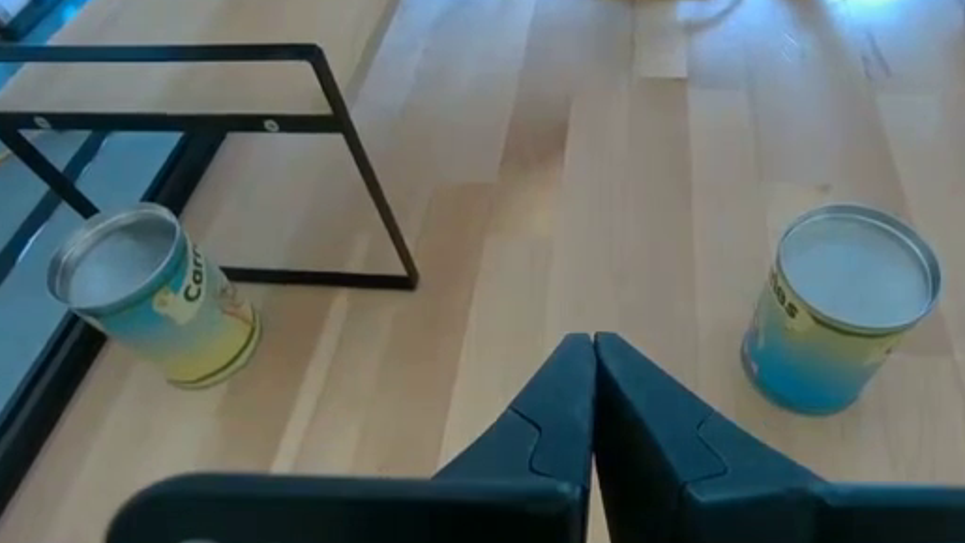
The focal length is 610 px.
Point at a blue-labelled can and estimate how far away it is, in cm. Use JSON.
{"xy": [849, 294], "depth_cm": 26.3}
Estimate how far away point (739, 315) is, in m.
0.367
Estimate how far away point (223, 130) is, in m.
0.300
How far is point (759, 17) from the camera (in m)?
0.539
